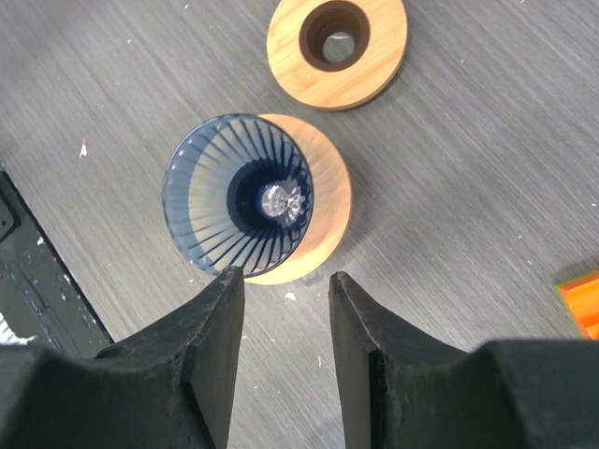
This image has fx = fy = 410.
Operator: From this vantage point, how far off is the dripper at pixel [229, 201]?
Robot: It's 29 centimetres away.
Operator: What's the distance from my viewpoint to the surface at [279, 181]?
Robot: 30 centimetres or so.
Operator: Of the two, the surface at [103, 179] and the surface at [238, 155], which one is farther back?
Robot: Probably the surface at [103, 179].
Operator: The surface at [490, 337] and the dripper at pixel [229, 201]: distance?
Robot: That's roughly 24 centimetres.
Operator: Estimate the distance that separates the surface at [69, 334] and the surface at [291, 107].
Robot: About 35 centimetres.
